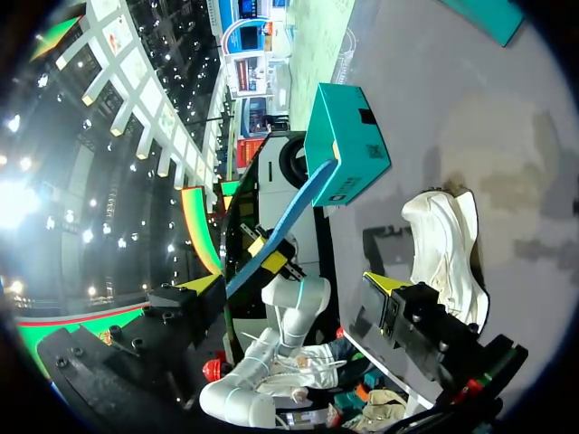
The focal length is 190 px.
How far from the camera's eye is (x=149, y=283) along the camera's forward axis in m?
4.765

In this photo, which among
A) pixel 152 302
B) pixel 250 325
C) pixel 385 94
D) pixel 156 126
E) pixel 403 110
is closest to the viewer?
pixel 152 302

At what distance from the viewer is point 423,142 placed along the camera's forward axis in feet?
0.984

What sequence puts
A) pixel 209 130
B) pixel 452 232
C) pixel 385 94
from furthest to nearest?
pixel 209 130, pixel 385 94, pixel 452 232

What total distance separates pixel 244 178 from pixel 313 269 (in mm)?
1720

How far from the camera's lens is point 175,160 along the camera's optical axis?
6569mm

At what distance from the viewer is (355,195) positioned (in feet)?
2.181

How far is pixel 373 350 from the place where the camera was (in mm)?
509

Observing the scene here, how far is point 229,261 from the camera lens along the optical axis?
2.635m

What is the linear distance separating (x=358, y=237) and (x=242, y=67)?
24.129 feet

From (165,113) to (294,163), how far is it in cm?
624.6

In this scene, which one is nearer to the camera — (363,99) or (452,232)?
(452,232)

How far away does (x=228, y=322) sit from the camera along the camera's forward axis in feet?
7.686

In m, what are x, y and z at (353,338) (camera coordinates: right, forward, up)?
(0.275, 0.707, -0.603)

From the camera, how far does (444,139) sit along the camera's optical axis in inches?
9.56

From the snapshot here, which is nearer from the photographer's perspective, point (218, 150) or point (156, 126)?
point (156, 126)

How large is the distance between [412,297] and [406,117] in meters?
0.411

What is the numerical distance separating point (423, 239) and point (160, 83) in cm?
820.5

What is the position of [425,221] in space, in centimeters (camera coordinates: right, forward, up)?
(18.3, 22.1, -1.8)

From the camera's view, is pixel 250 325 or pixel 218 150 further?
pixel 218 150

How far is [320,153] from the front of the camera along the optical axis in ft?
2.756

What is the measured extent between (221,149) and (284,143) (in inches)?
226.79

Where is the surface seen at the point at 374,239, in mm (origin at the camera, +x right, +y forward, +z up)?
(249, 553, -96)
